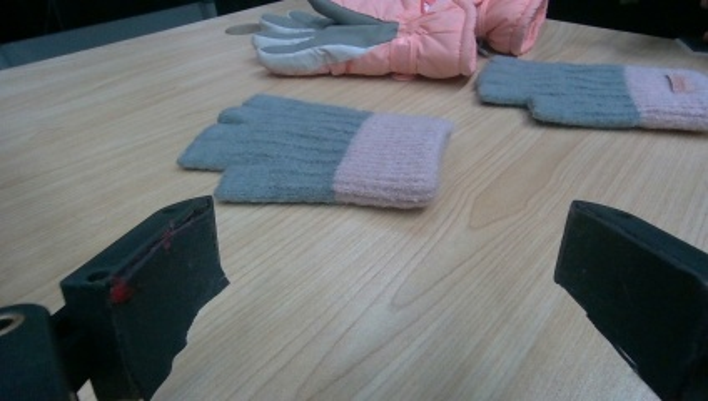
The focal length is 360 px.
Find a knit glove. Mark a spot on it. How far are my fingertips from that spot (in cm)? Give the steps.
Where the fingertips would meet: pixel (384, 224), depth ≈ 11.4 cm
Knit glove: pixel (303, 152), depth ≈ 21.3 cm
Ahead = object depth - fingertip depth = 21.3 - 11.4 = 9.9 cm
Right of the fingertips ≈ -3.9 cm
Down from the fingertips ≈ -3.6 cm
Straight-line distance = sqrt(ahead^2 + right^2 + down^2) = sqrt(9.9^2 + (-3.9)^2 + (-3.6)^2) = 11.2 cm
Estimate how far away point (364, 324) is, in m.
0.14
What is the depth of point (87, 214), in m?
0.19
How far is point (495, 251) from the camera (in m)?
0.16
